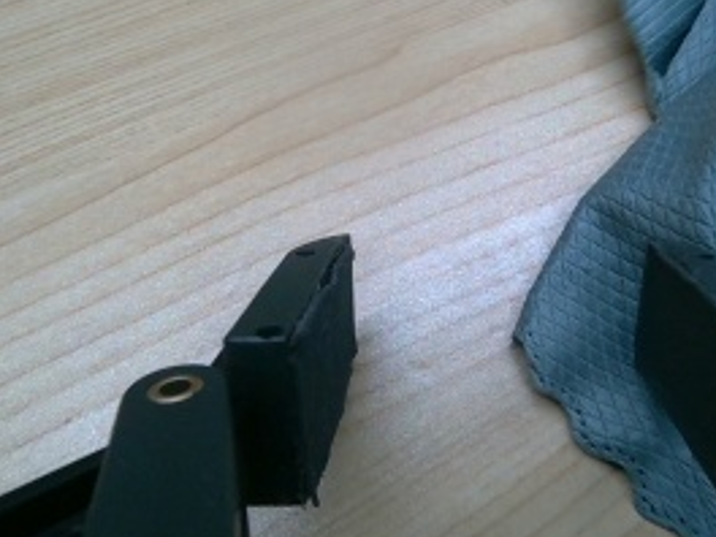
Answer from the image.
Which one is closer to the lens, the surface at (131, 424) or the surface at (345, 158), in this image?
surface at (131, 424)
Can you measure the surface at (199, 389) to the surface at (326, 226) in cm? Just the number.
5.9
am i right that the surface at (435, 343) is further from camera than the surface at (199, 389)
Yes
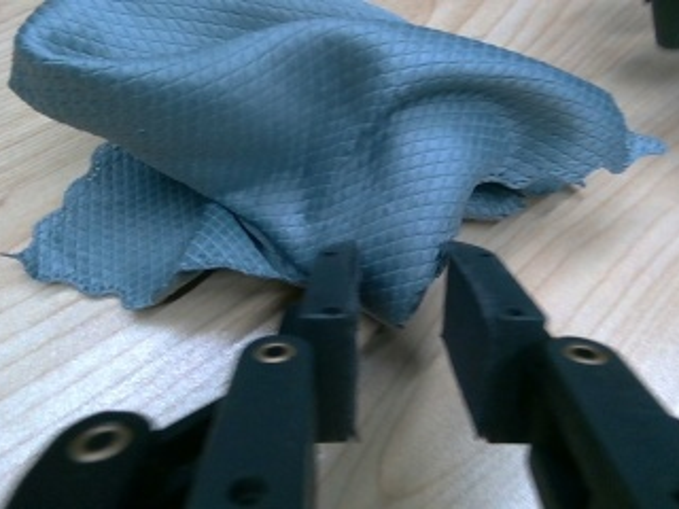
Which one is closer to the lens, the surface at (453, 452) or the surface at (465, 323), in this image?
surface at (465, 323)
Can you measure the surface at (177, 469) to the surface at (166, 94) in cm? Just the number.
6.6
am i right that the surface at (177, 469) is further from camera than the surface at (170, 100)
No
